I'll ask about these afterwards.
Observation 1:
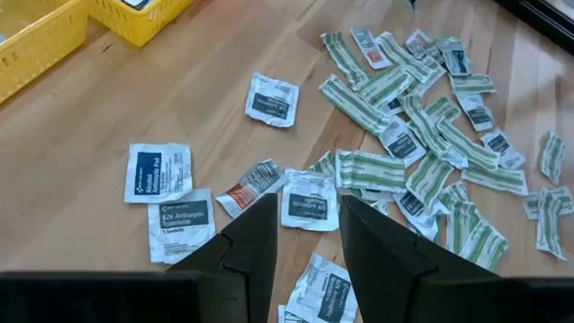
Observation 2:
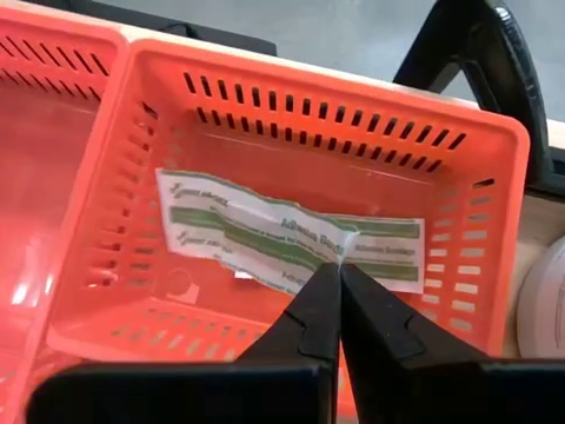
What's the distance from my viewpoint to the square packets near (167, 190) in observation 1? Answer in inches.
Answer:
Somewhere near 9.9 inches.
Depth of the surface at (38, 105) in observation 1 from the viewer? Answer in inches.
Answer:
Roughly 9.6 inches.
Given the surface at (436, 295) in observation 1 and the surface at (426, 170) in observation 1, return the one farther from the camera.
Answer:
The surface at (426, 170) in observation 1 is deeper.
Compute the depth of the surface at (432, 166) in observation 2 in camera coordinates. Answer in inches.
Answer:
The surface at (432, 166) in observation 2 sits about 6.9 inches away.
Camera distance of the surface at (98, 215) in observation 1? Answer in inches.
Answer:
9.0 inches, roughly.
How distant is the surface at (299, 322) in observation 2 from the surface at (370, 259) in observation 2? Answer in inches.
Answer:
About 4.5 inches.
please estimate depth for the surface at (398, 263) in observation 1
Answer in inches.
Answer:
About 2.5 inches from the camera.
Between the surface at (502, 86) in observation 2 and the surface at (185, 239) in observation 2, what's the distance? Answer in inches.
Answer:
6.0 inches
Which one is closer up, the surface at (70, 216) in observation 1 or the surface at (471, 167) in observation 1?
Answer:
The surface at (70, 216) in observation 1 is in front.
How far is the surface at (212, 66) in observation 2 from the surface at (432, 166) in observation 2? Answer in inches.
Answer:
Roughly 4.2 inches.
